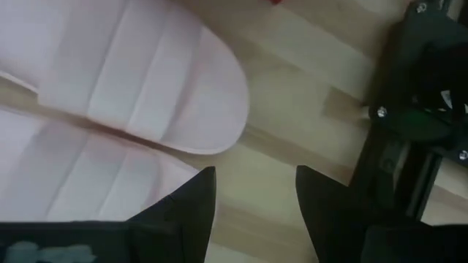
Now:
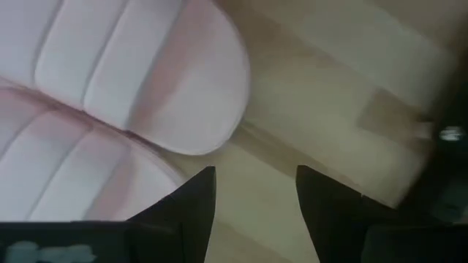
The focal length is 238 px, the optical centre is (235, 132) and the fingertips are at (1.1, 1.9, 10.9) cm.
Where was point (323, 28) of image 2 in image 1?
[288, 45]
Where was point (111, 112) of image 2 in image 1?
[152, 127]
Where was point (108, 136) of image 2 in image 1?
[142, 150]
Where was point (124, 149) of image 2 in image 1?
[154, 158]
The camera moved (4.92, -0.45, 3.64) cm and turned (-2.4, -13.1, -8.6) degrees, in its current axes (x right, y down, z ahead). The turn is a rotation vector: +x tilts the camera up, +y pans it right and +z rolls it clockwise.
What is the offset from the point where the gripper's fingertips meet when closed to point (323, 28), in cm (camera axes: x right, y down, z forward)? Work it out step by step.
In image 1: (288, 45)
Lens distortion: small
With the camera's turn undone = (288, 45) rotated by (2.4, 13.1, 8.6) degrees = (366, 39)
Shift in x = 366 − 323 = 43 px
Pixels from centre = 366 − 235 = 131 px
Depth = (focal length × move right − pixels from centre × move ahead) / shift = (238 × 4.92 − 131 × 3.64) / 43 = (1170.96 − 476.84) / 43 = 694.12 / 43 = 16.1 cm
Right of the camera = (x − centre x) × depth / focal length = (323 − 235) × 16.1 / 238 = 6.0 cm
Down from the camera = (y − centre y) × depth / focal length = (28 − 132) × 16.1 / 238 = -7.0 cm
From the fingertips = (right, down, depth) − fingertips = (6.0, -7.0, 16.1) − (1.1, 1.9, 10.9) = (4.9, -8.9, 5.2) cm
Between the fingers? no
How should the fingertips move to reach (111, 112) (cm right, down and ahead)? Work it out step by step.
In image 1: (152, 127)
Lens distortion: small
With the camera's turn undone = (152, 127) rotated by (2.4, 13.1, 8.6) degrees = (211, 110)
Shift in x = 211 − 111 = 100 px
Pixels from centre = 211 − 235 = -24 px
Depth = (focal length × move right − pixels from centre × move ahead) / shift = (238 × 4.92 − (-24) × 3.64) / 100 = (1170.96 − (-87.36)) / 100 = 1258.32 / 100 = 12.6 cm
Right of the camera = (x − centre x) × depth / focal length = (111 − 235) × 12.6 / 238 = -6.6 cm
Down from the camera = (y − centre y) × depth / focal length = (112 − 132) × 12.6 / 238 = -1.1 cm
From the fingertips = (right, down, depth) − fingertips = (-6.6, -1.1, 12.6) − (1.1, 1.9, 10.9) = (-7.7, -3.0, 1.7) cm
Between the fingers? no
